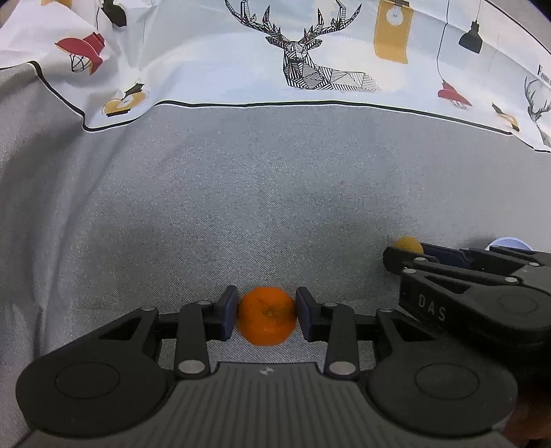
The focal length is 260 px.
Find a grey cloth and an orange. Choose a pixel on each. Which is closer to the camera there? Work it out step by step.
Grey cloth: pixel (240, 192), depth ≈ 20.6 cm
Orange: pixel (267, 322), depth ≈ 13.2 cm
Comparison: 13.2 < 20.6
Answer: orange
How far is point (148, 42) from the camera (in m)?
0.265
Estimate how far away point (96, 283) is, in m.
0.167
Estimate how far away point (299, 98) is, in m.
0.257
